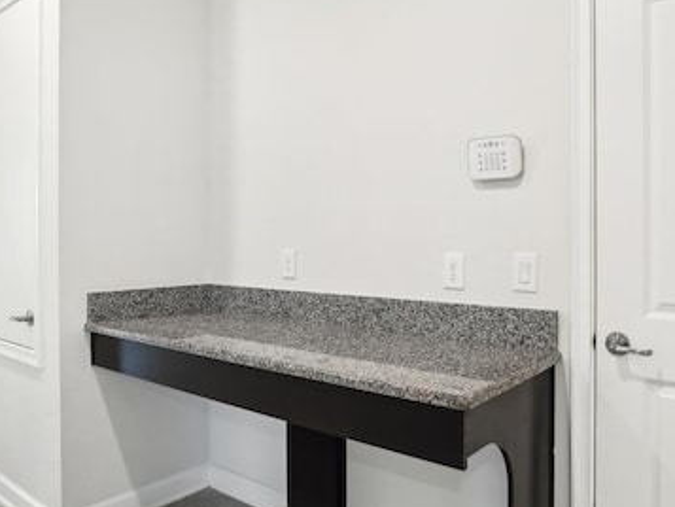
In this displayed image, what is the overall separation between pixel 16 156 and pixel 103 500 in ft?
5.07

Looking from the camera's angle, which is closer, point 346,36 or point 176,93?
point 346,36

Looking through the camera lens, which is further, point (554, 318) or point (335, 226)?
point (335, 226)

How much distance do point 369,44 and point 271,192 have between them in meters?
0.77

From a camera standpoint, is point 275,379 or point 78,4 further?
point 78,4

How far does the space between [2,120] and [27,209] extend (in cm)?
50

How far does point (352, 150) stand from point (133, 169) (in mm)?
1019

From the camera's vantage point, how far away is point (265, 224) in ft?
8.55

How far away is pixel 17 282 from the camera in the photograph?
260cm

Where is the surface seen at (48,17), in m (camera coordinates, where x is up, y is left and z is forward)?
(0.97, 1.18, 2.37)

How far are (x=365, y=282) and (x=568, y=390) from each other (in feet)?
2.69

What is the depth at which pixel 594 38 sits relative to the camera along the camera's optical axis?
1.65m

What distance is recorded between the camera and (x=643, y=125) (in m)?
1.59

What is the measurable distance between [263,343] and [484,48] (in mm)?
1230

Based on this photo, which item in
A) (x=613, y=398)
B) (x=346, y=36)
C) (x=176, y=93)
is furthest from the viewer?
(x=176, y=93)

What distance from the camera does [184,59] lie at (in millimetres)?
2768

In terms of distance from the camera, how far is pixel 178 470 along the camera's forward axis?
277 cm

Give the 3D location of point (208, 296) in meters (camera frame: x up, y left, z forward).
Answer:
(-0.20, 0.62, 2.84)

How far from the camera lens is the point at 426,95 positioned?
2.03 m

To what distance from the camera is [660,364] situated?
5.21 ft

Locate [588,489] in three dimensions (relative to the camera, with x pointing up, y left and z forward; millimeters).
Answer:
(-695, -746, 1711)

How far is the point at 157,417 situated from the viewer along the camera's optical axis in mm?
2695

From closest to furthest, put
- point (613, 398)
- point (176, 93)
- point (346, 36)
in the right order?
point (613, 398), point (346, 36), point (176, 93)
